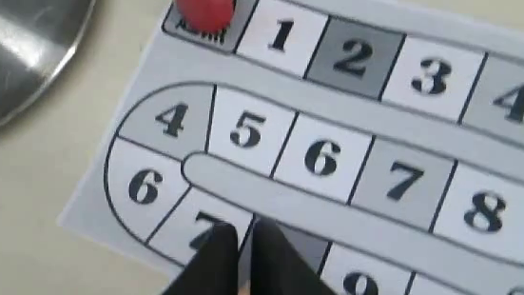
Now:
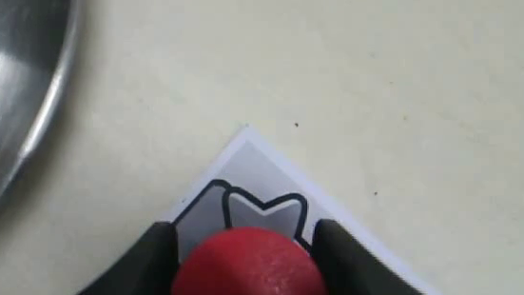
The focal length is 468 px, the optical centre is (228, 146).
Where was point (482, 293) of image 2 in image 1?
out of view
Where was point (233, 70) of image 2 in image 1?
out of view
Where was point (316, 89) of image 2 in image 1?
out of view
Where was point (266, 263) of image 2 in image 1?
out of view
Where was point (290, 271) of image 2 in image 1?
out of view
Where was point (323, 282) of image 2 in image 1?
on the gripper
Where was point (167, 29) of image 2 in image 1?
out of view
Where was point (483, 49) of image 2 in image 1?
out of view
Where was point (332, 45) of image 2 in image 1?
out of view
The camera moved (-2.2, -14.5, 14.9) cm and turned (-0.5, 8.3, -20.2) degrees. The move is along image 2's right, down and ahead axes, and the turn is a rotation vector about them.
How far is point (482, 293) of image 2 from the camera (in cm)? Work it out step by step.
Match in image 1: out of view, so can't triangulate
Depth ≈ 15.7 cm
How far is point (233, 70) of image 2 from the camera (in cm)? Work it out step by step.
Match in image 1: out of view, so can't triangulate
Depth ≈ 16.6 cm
